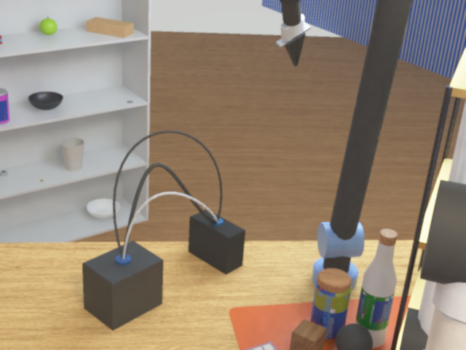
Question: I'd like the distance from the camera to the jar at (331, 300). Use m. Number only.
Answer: 1.29

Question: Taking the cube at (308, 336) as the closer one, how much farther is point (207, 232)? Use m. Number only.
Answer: 0.24

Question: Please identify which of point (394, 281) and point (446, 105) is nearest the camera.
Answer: point (446, 105)

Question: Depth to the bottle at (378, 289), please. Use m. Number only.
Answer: 1.26

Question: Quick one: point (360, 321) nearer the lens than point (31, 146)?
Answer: yes

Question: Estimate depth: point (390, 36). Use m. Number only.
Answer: 1.17

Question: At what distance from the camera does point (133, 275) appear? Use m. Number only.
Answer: 1.30

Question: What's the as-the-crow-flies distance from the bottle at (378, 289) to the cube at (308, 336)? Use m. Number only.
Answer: 0.15

